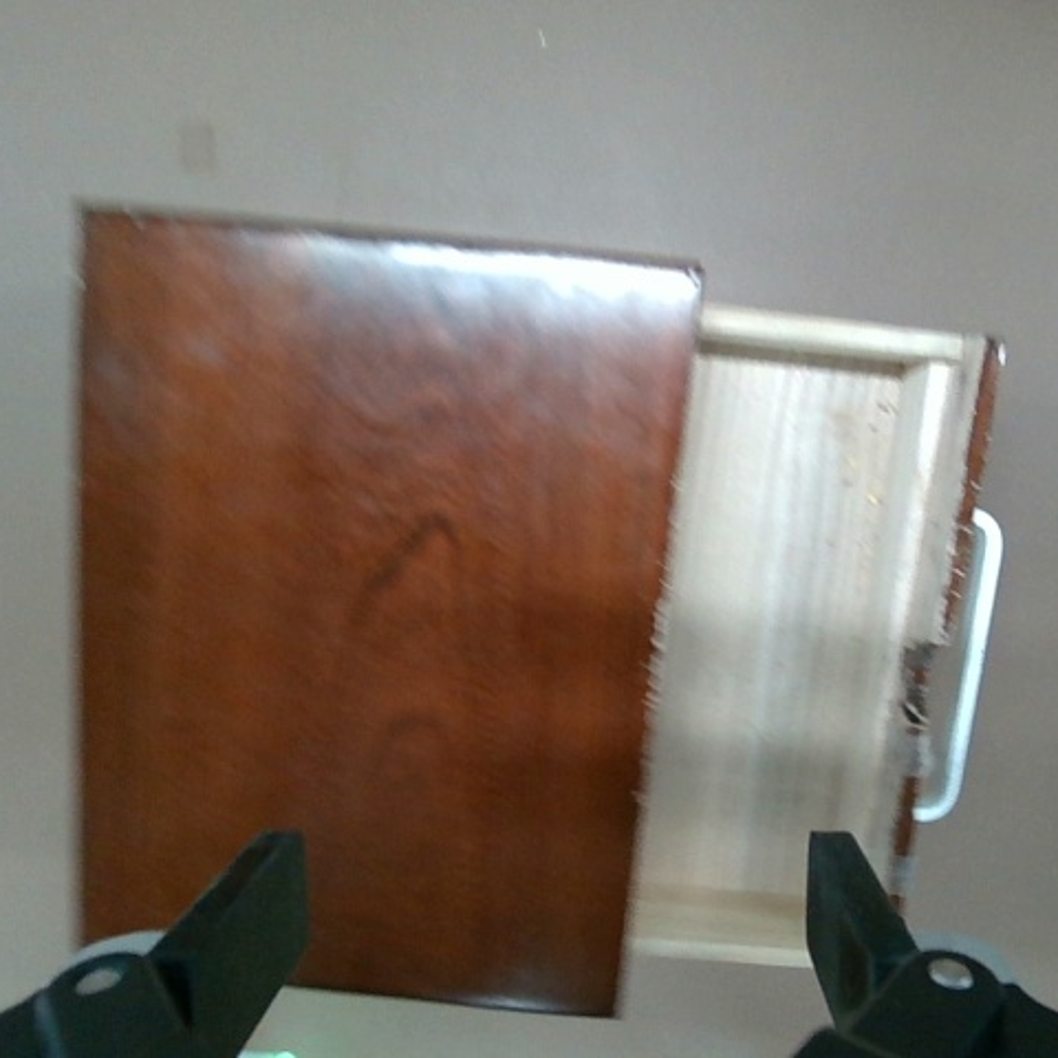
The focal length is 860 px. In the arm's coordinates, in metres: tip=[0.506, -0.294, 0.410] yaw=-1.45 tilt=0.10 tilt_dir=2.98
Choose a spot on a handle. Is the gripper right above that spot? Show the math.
Handle: at (942, 805)
Where the gripper would land: (601, 599)
Error right in the image ≈ 0.175 m
Error up in the image ≈ -0.130 m
Image right, in the arm's axes = (cos(yaw), sin(yaw)) = (cos(-1.45), sin(-1.45)) = (0.121, -0.993)
Image up, in the arm's axes = (-sin(yaw), cos(yaw)) = (0.993, 0.121)
Move = error right × image right + error up × image up = 0.175 × (0.121, -0.993) + (-0.130) × (0.993, 0.121) = (-0.108, -0.190) m
Goal = tip + move = (0.506, -0.294) + (-0.108, -0.190) = (0.398, -0.484) m
Length of the move = √((-0.108)² + (-0.190)²) = 0.219 m
Lined up (within 0.02 m)? 0.219 ≥ 0.02, so no
